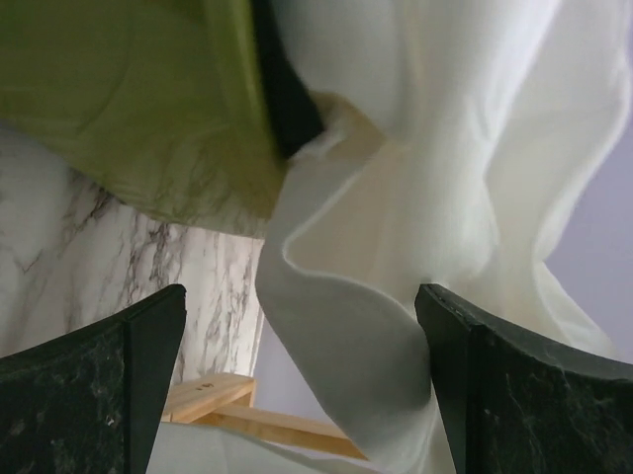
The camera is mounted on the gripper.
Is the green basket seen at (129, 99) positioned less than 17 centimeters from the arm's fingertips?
yes
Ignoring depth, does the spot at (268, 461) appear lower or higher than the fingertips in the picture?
lower
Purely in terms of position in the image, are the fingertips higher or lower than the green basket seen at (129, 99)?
lower
